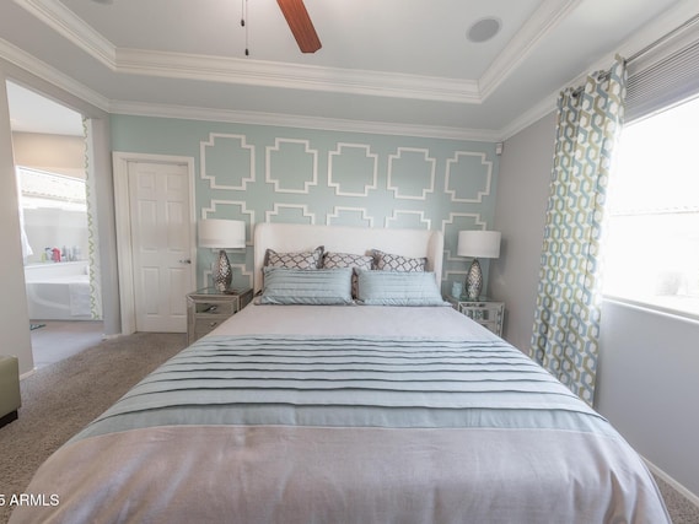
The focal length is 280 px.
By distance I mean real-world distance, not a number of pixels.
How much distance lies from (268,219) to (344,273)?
1.16 metres

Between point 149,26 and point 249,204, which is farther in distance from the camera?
point 249,204

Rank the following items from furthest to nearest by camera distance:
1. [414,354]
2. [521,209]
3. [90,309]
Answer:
[90,309] > [521,209] > [414,354]

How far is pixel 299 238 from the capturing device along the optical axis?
2.96 m

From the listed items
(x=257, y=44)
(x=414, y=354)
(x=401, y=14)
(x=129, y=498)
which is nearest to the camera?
(x=129, y=498)

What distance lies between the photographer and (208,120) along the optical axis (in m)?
2.94

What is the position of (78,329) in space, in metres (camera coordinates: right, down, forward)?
(-3.16, 0.79, 3.51)

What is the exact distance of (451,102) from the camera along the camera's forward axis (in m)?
2.40

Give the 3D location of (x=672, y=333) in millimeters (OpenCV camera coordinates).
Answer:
(1698, 374, 1400)

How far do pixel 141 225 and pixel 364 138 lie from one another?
2.54 metres

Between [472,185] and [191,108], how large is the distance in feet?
9.82

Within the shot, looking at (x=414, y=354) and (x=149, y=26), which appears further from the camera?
(x=149, y=26)

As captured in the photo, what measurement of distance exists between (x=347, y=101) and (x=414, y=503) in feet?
8.93

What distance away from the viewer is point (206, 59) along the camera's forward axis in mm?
2290

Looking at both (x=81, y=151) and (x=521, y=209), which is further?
(x=81, y=151)

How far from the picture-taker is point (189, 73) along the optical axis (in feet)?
7.59

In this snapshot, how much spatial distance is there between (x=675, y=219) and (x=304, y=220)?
282cm

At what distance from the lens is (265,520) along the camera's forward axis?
0.72 meters

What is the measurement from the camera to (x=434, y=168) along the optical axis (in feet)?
9.98

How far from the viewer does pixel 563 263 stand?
1947mm

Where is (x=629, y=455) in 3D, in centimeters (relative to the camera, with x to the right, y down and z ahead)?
(86, 59, 83)

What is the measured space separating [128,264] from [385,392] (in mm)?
3303

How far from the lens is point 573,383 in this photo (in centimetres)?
183
